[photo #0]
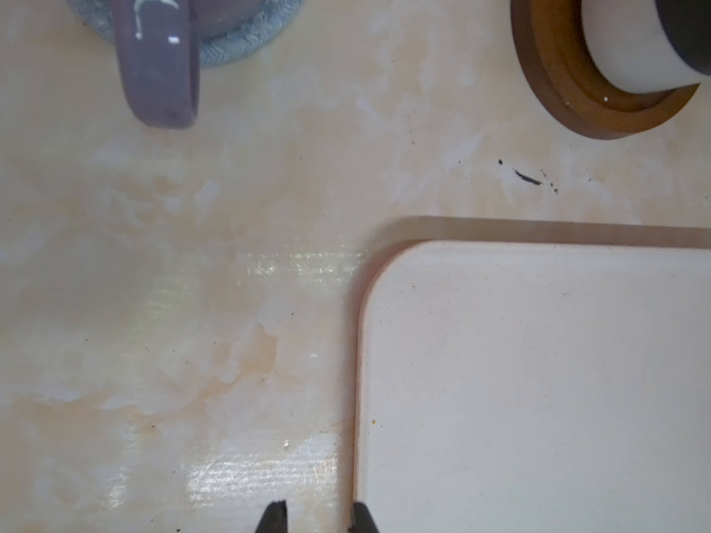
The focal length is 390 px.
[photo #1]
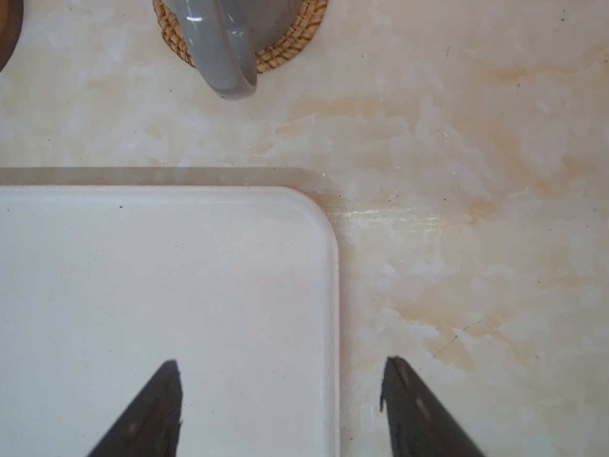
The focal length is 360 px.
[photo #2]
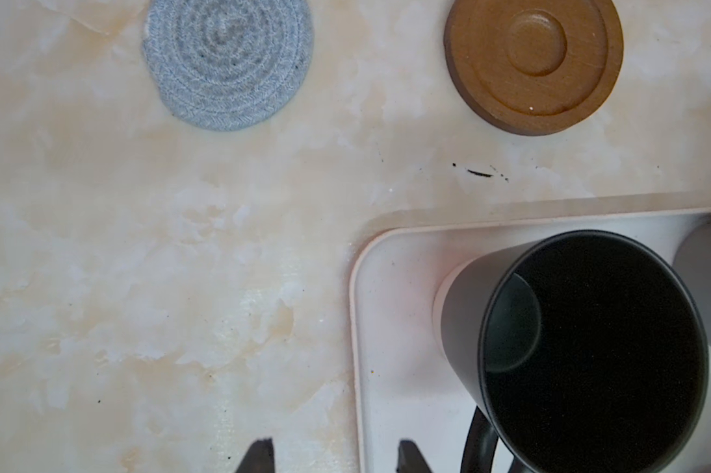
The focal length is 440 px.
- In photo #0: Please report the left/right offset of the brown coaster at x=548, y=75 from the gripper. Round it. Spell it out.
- Right: eleven centimetres
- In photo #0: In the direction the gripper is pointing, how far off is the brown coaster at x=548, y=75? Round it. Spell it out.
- Thirteen centimetres
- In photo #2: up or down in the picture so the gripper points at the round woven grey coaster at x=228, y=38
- Up
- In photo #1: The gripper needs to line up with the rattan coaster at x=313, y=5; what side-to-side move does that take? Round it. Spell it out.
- Right: two centimetres
